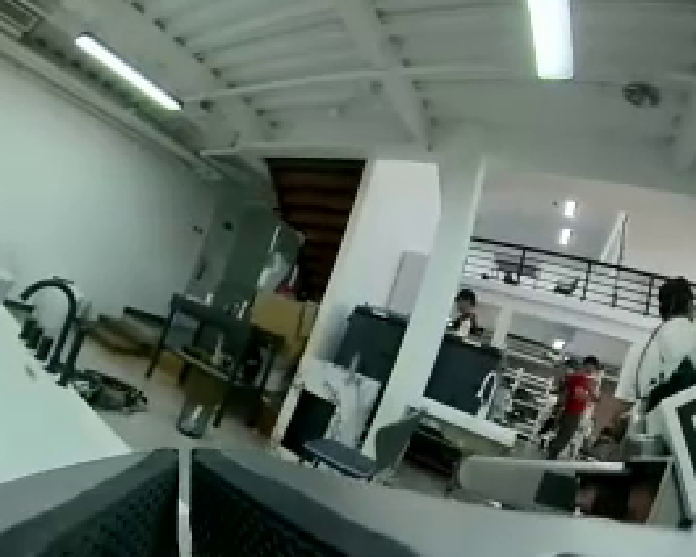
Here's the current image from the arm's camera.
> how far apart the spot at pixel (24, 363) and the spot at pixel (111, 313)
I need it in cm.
Roughly 397cm
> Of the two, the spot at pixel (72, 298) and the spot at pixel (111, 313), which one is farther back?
The spot at pixel (111, 313)
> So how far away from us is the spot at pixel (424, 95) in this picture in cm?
Roughly 310cm
